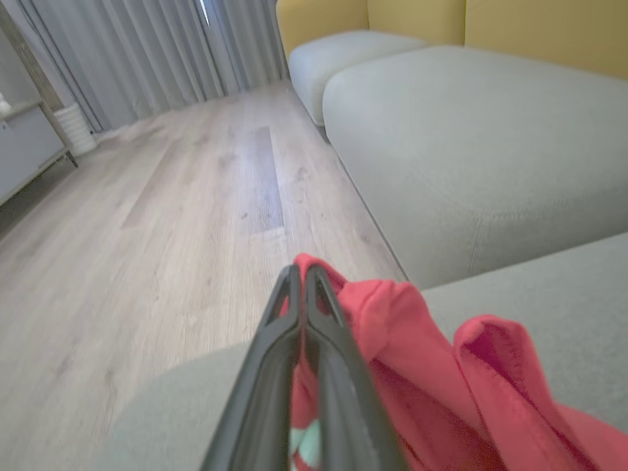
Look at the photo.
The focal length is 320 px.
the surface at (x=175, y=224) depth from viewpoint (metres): 1.28
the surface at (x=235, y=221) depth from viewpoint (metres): 1.21
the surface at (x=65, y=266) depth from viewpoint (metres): 1.20
